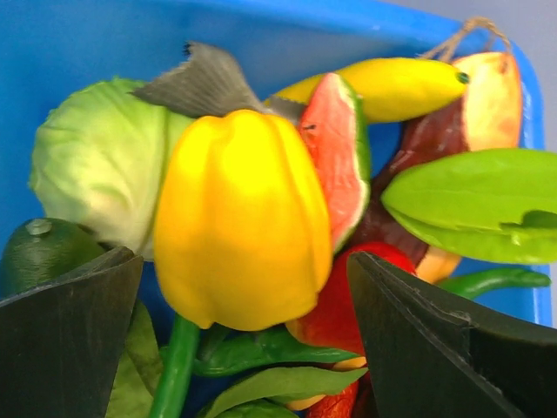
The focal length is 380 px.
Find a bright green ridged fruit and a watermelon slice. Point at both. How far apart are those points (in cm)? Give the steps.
Bright green ridged fruit: at (492, 195), depth ≈ 16.7 cm
Watermelon slice: at (335, 148), depth ≈ 18.7 cm
Difference in the image plane ≈ 7.0 cm
Depth difference = 18.7 - 16.7 = 2.0 cm
Straight-line distance = √(difference in the image plane² + depth difference²) = √(7.0² + 2.0²) = 7.3 cm
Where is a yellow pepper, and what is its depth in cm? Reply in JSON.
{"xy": [240, 218], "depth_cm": 13.9}
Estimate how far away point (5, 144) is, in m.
0.16
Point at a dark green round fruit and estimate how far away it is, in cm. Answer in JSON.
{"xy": [39, 252], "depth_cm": 14.2}
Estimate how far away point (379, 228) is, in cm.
20.2
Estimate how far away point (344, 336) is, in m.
0.19
